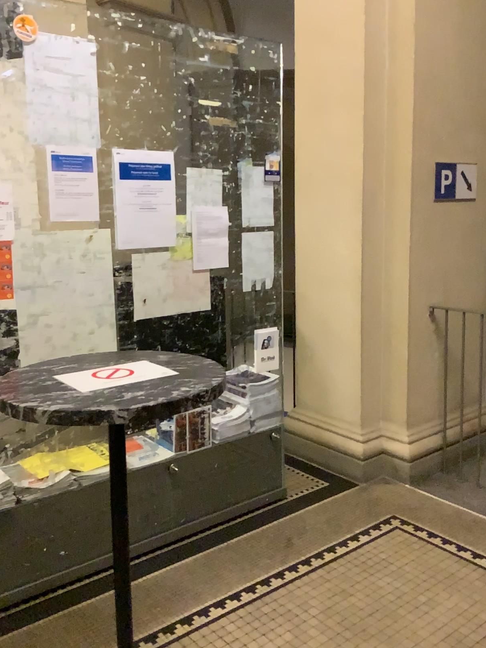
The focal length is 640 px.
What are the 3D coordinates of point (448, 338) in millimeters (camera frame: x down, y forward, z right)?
(83, 3860, 1233)

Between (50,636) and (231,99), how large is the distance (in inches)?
94.4

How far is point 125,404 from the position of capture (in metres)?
1.68

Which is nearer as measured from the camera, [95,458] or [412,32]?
[95,458]

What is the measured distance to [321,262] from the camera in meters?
3.84

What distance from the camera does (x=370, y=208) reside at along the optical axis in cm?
370

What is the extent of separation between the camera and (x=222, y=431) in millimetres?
3297

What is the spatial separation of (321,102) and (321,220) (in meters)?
0.67

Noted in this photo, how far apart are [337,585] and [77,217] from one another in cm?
187

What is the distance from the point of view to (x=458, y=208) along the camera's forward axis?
3.86 meters

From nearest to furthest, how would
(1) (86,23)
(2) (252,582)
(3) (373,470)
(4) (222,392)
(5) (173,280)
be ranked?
(1) (86,23) < (2) (252,582) < (5) (173,280) < (4) (222,392) < (3) (373,470)

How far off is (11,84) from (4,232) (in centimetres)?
55

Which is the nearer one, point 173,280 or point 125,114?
point 125,114

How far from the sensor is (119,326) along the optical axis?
9.28 feet

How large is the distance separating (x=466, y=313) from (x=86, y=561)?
258cm

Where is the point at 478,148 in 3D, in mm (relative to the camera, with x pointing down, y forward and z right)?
(-1086, 3917, 1456)

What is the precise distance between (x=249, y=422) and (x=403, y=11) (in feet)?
7.77

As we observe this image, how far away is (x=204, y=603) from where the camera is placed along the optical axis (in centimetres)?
262

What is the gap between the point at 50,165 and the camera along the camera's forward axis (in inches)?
98.3

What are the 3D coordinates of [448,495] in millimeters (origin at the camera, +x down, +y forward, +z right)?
(925, 3528, 1114)

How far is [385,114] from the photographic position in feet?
11.7

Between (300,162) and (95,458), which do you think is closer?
(95,458)

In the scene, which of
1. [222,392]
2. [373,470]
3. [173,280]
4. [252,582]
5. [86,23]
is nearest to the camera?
[86,23]
